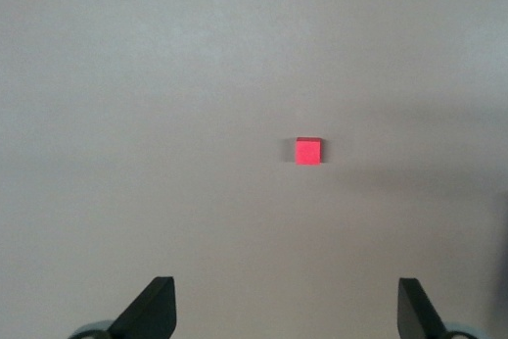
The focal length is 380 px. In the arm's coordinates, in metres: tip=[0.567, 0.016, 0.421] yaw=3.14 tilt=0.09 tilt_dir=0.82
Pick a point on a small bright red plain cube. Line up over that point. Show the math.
Small bright red plain cube: at (306, 147)
Where the gripper would land: (321, 157)
Gap right in the image ≈ -0.019 m
Gap up in the image ≈ 0.020 m
Image right, in the arm's axes = (cos(yaw), sin(yaw)) = (cos(3.14), sin(3.14)) = (-1.000, 0.002)
Image up, in the arm's axes = (-sin(yaw), cos(yaw)) = (-0.002, -1.000)
Move = gap right × image right + gap up × image up = -0.019 × (-1.000, 0.002) + 0.020 × (-0.002, -1.000) = (0.019, -0.020) m
Target = tip + move = (0.567, 0.016) + (0.019, -0.020) = (0.586, -0.004) m
Length of the move = √(0.019² + (-0.020)²) = 0.028 m
Lined up to begin with (within 0.02 m)? 0.028 ≥ 0.02, so no
